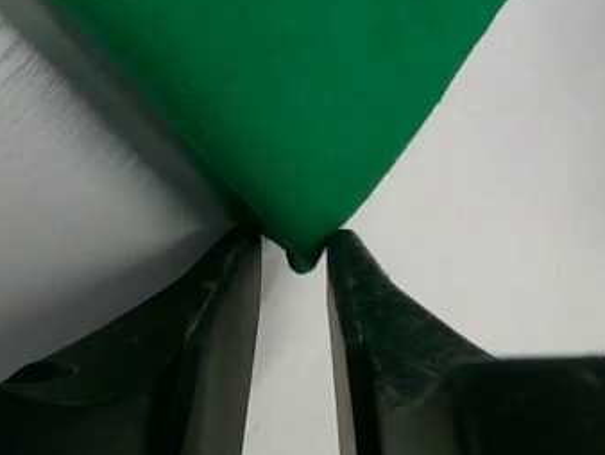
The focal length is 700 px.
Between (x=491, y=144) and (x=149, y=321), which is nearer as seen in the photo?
(x=149, y=321)

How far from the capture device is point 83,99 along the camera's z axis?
11.4 cm

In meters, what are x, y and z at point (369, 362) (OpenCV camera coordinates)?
(0.008, 0.016, 0.086)

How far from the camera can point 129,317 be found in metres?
0.096

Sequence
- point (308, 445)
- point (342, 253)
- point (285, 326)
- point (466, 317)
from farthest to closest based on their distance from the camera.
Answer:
1. point (308, 445)
2. point (285, 326)
3. point (342, 253)
4. point (466, 317)

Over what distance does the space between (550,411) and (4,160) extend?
0.306 ft

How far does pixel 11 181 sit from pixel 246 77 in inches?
1.62

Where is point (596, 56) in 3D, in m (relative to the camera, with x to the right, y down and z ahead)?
(0.108, -0.063, 0.250)

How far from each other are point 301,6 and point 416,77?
0.036 meters

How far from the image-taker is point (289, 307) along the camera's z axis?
0.167m

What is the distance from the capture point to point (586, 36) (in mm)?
239

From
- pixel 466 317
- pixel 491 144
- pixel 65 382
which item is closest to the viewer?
pixel 65 382

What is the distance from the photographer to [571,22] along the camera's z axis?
9.00 inches

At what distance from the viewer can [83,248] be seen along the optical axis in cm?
12.3

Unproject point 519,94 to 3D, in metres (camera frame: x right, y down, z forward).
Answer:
(0.069, -0.042, 0.217)

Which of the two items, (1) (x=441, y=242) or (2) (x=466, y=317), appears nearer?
(2) (x=466, y=317)

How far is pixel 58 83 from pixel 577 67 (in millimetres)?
192

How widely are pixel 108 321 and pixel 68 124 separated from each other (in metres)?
0.037

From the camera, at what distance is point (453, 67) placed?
0.505ft

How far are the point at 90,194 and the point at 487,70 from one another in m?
0.127

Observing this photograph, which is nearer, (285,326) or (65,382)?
(65,382)

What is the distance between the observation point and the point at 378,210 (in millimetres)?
182

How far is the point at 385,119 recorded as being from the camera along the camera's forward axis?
0.145 meters
